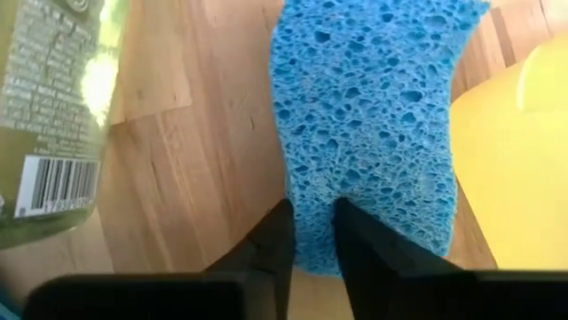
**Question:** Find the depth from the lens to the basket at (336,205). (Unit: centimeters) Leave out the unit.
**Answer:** Not in the image

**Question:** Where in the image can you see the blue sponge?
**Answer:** (368,116)

